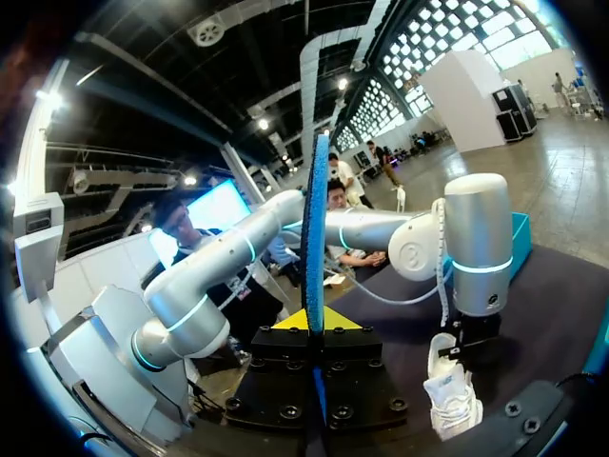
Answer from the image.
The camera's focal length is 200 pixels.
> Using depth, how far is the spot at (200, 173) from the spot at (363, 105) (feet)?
22.6 ft
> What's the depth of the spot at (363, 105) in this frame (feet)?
22.6 ft
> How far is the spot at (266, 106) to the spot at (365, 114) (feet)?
13.2 ft
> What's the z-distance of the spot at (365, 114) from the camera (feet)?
23.2 ft
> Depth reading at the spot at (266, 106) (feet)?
18.3 ft
